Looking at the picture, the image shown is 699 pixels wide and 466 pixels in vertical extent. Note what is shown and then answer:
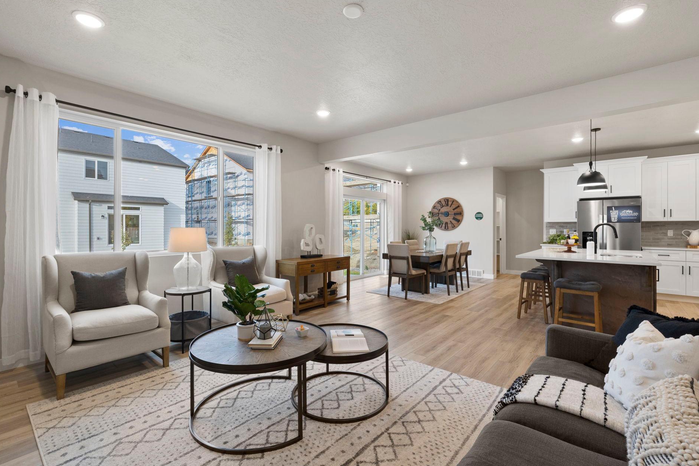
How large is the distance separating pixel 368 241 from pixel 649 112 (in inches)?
214

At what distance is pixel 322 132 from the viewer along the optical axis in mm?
5056

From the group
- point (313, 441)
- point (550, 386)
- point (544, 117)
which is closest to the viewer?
point (550, 386)

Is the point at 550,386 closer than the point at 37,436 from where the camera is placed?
Yes

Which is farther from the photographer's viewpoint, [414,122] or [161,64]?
[414,122]

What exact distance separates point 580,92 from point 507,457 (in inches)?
137

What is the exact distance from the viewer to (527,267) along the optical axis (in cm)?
812

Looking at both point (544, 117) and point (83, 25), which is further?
point (544, 117)

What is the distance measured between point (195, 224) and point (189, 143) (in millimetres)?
1038

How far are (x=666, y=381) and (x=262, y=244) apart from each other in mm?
4387

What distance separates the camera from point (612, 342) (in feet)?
6.09

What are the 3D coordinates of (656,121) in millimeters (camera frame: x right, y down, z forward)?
(3988, -1453, 4394)

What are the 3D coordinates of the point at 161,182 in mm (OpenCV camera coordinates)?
(-2238, -607, 3982)

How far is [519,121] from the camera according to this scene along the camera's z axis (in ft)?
12.0

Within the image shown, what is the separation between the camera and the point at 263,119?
4.50 m

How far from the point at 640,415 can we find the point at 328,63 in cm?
298

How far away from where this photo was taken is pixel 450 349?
11.1 feet

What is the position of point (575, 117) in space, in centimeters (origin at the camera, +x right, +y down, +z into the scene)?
(223, -114, 333)

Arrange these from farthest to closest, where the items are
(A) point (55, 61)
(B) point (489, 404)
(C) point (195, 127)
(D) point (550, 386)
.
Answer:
(C) point (195, 127) → (A) point (55, 61) → (B) point (489, 404) → (D) point (550, 386)

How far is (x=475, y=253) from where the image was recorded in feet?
26.3

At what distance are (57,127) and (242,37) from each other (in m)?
2.04

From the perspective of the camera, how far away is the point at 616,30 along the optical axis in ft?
7.94

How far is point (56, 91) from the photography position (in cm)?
311
